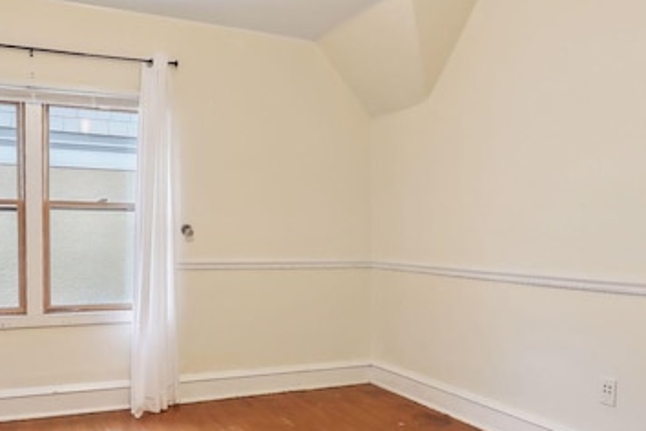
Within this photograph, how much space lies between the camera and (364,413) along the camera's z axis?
11.2 ft

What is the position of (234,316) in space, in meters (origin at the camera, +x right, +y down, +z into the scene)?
(-0.61, 0.69, 3.68)

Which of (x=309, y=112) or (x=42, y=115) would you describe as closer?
(x=42, y=115)

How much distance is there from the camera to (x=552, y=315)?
9.49 feet

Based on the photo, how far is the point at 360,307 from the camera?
13.6 ft

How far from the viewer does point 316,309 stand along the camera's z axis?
399cm

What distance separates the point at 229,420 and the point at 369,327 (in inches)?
55.2

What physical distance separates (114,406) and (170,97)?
1950 mm

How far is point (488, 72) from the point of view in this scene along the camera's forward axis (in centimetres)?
328

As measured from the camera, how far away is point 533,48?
302cm

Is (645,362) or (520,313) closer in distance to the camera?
(645,362)

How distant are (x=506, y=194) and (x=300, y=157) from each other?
56.2 inches

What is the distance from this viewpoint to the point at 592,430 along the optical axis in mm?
2684

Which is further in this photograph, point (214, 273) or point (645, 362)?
point (214, 273)

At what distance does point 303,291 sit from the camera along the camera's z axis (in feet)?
12.9

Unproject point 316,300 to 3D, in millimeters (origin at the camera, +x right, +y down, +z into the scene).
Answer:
(-62, 615, 3990)

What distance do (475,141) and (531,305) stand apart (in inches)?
38.7

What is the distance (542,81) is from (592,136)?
0.40 m

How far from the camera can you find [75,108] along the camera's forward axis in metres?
3.27

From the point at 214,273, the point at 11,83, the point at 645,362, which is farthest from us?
the point at 214,273

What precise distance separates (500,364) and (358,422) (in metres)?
0.86

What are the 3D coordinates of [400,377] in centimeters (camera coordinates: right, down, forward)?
(51, 111, 385)

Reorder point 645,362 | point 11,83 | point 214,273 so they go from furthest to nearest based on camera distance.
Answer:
point 214,273, point 11,83, point 645,362
